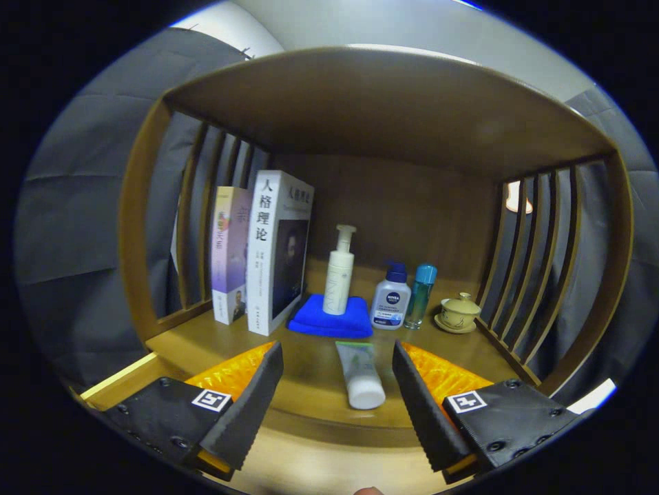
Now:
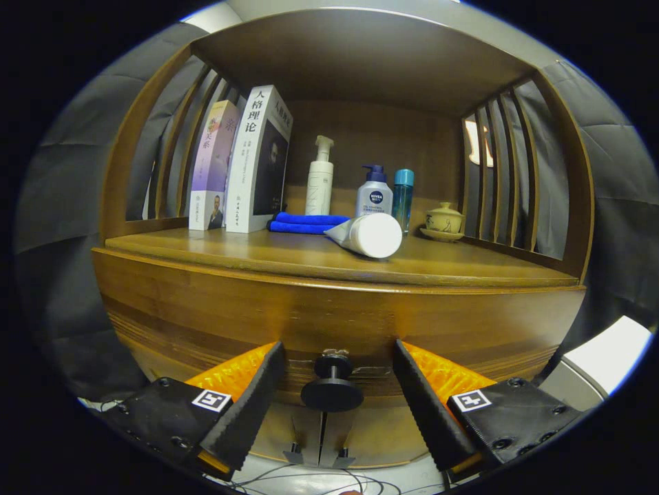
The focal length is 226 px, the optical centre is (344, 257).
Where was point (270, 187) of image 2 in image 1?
[289, 280]
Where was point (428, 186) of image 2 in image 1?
[455, 261]
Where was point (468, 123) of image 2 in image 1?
[511, 187]
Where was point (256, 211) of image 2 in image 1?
[275, 311]
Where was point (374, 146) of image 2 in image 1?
[401, 220]
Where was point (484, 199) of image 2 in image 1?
[504, 293]
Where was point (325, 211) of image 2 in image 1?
[342, 304]
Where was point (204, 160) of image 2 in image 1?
[220, 263]
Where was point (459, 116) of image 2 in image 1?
[501, 181]
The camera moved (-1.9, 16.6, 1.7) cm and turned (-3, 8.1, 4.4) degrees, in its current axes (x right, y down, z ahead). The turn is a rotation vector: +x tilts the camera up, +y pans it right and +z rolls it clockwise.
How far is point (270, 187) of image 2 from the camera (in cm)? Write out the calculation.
In image 1: (289, 280)
Lens distortion: too large to triangulate
Estimated depth ≈ 34.1 cm
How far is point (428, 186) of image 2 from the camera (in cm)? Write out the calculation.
In image 1: (455, 261)
Lens distortion: too large to triangulate
Estimated depth ≈ 46.5 cm
